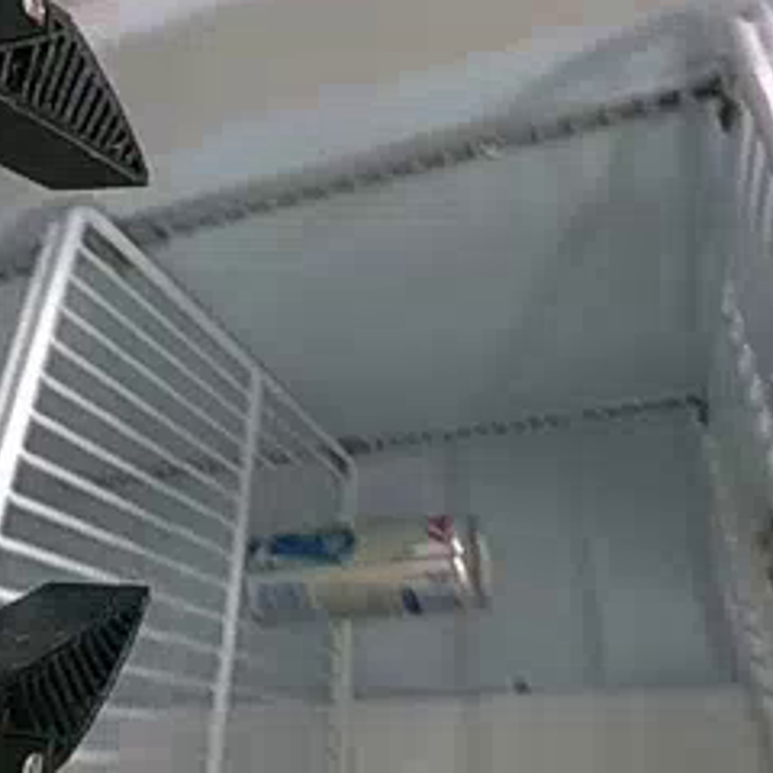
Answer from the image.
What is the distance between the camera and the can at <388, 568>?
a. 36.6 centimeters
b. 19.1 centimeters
a. 36.6 centimeters

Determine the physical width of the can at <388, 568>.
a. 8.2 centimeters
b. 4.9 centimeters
b. 4.9 centimeters

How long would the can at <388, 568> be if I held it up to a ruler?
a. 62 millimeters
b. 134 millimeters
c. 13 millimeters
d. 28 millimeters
b. 134 millimeters

